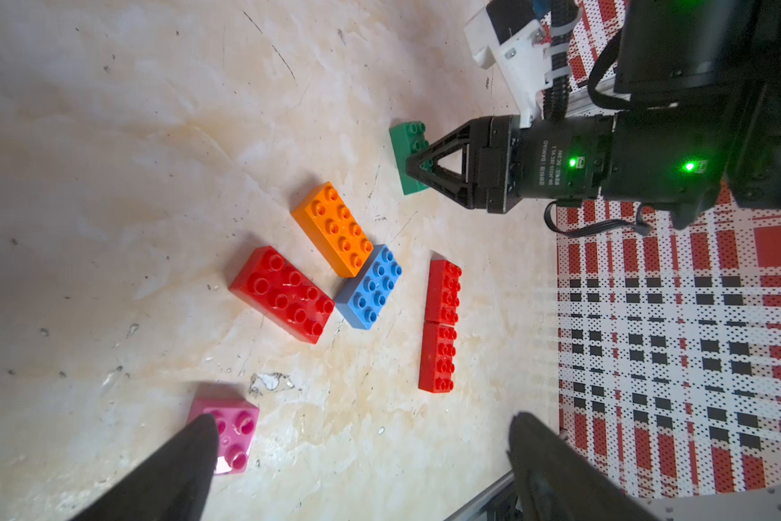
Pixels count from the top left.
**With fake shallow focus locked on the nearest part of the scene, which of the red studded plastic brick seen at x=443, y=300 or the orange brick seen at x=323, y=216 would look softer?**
the red studded plastic brick

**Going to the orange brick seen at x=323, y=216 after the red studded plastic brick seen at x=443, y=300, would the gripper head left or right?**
left

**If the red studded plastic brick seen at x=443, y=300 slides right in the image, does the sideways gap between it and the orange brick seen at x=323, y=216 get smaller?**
no

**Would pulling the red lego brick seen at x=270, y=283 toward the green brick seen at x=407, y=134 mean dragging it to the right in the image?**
yes

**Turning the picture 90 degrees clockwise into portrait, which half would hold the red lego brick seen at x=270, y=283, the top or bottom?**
top

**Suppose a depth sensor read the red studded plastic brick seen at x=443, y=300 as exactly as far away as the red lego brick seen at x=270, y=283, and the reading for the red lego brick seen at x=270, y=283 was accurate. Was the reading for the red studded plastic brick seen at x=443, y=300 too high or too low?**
too low

